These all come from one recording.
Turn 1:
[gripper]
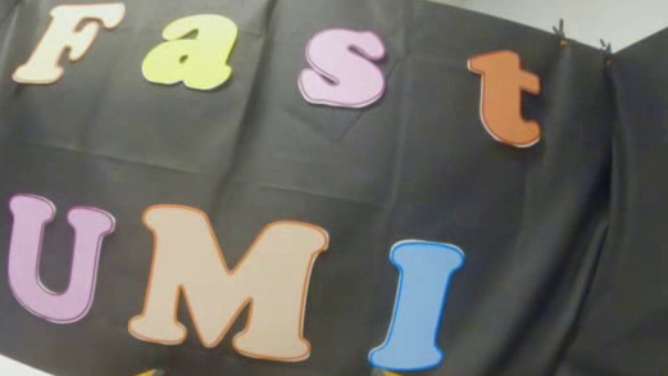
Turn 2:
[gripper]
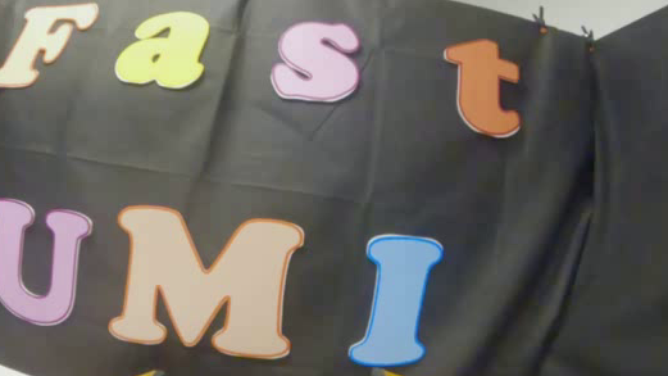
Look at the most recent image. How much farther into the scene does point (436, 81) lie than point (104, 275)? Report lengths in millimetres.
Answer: ~154 mm.
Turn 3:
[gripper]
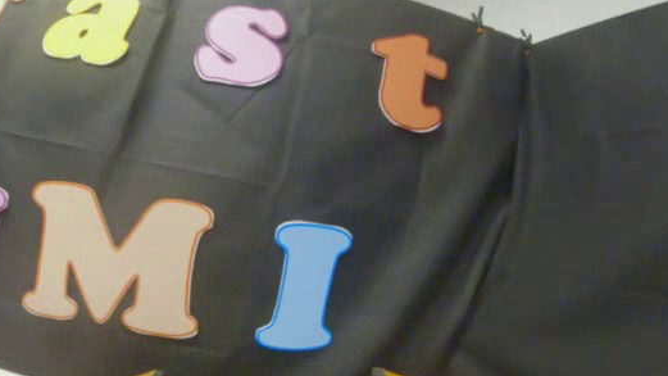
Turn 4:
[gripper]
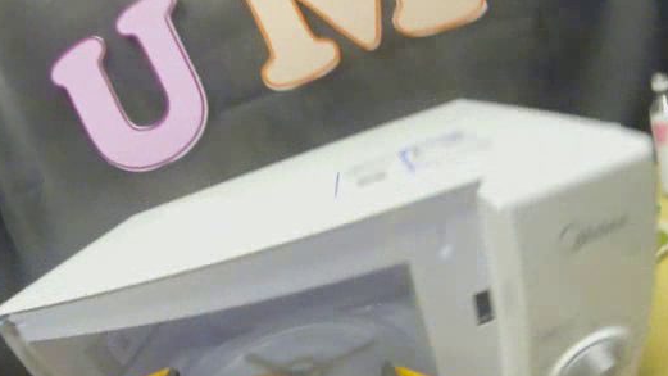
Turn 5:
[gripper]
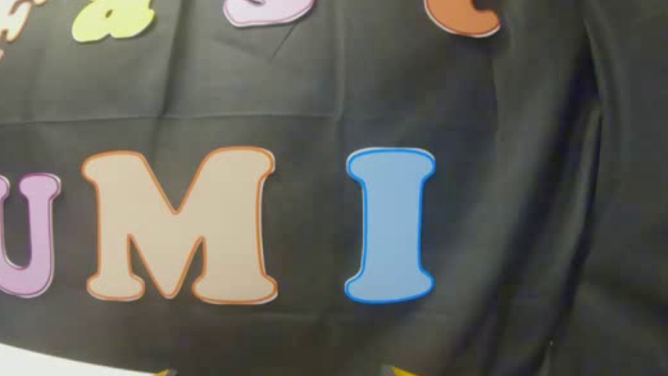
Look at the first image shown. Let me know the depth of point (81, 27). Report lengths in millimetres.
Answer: ~885 mm.
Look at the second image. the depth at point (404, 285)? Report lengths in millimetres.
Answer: ~769 mm.
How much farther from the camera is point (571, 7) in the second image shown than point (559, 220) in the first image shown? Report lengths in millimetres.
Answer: 384 mm.
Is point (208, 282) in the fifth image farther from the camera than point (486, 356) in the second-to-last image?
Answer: Yes.
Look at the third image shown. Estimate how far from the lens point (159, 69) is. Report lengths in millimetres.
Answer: ~777 mm.
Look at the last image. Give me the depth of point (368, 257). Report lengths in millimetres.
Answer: ~677 mm.
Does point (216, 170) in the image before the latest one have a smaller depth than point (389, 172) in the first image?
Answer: Yes.
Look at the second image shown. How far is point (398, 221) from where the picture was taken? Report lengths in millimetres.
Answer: ~794 mm.
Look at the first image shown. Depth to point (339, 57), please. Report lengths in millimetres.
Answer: ~889 mm.
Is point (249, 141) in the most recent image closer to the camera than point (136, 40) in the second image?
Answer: Yes.
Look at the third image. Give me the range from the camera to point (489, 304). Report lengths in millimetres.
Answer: ~838 mm.
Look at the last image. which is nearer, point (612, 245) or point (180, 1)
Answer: Point (612, 245).
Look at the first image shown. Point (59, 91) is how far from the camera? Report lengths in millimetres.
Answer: ~825 mm.
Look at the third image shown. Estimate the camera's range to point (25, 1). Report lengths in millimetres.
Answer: ~702 mm.
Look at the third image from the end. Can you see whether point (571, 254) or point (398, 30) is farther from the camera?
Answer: Point (398, 30).
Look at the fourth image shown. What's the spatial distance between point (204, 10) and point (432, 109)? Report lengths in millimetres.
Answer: ~393 mm.
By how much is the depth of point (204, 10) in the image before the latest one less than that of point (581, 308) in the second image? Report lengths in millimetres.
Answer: 168 mm.
